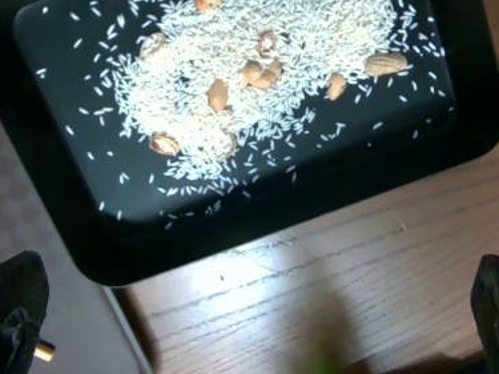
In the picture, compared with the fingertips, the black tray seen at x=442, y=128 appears higher.
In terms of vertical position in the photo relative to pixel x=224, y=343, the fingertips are further up.
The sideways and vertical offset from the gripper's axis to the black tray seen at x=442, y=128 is 13 cm right and 5 cm down.
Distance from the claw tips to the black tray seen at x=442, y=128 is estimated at 24 cm.
